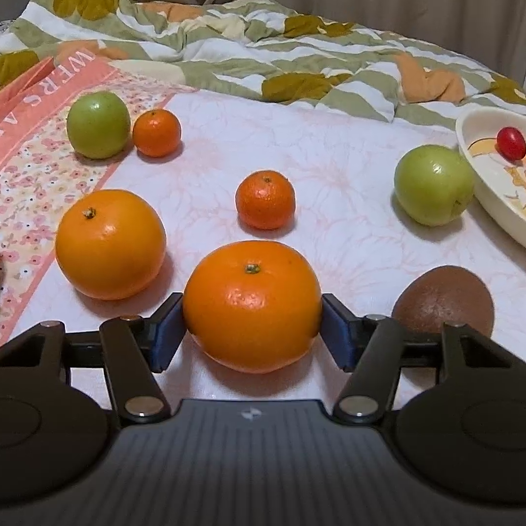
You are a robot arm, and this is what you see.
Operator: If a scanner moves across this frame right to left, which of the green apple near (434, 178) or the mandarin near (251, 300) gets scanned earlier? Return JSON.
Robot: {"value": "the green apple"}
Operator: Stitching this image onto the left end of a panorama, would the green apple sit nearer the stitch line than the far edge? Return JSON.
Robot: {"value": "yes"}
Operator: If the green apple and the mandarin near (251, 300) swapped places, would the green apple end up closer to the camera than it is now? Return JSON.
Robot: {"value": "yes"}
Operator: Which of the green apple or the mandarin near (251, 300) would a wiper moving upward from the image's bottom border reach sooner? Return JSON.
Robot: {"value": "the mandarin"}
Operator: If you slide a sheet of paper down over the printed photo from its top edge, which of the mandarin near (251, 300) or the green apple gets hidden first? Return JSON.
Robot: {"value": "the green apple"}
